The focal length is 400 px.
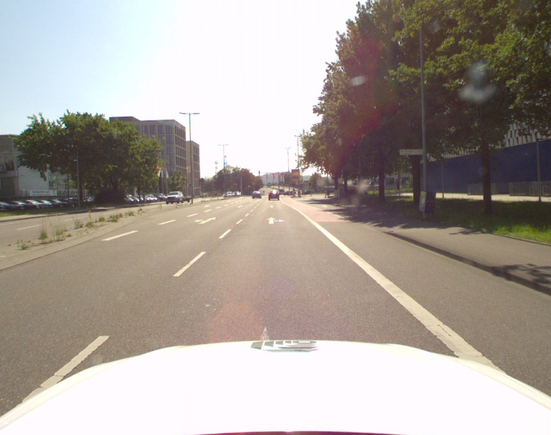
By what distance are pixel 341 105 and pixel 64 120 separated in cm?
3138

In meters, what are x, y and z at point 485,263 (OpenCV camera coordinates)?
(3.91, 0.83, 7.51)

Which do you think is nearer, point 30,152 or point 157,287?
point 157,287

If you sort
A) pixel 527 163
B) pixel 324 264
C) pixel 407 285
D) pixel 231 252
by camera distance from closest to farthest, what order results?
pixel 407 285, pixel 324 264, pixel 231 252, pixel 527 163

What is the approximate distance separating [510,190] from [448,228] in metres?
33.3

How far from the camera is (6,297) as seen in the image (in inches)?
238

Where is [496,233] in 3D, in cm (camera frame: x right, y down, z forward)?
(636, 44, 1157)

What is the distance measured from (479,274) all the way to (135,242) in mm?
9327

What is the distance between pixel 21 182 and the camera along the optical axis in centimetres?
6460

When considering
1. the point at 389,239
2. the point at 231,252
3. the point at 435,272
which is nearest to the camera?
the point at 435,272

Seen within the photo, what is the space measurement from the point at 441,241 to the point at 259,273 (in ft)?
18.5

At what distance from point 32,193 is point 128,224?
5713 centimetres

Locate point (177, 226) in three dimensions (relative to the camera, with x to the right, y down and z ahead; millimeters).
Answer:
(-4246, 366, 17625)

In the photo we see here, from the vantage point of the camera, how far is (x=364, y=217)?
72.0 ft

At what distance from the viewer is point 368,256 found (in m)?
9.13

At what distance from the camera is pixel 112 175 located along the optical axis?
54.1m

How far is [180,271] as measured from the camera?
7814 mm

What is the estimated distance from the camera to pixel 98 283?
22.8 feet

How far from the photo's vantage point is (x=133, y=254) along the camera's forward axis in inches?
395

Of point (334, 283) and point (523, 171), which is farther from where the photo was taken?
point (523, 171)

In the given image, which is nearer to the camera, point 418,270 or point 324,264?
point 418,270

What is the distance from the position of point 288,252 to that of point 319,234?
14.0 feet

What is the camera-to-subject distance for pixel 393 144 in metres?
28.1
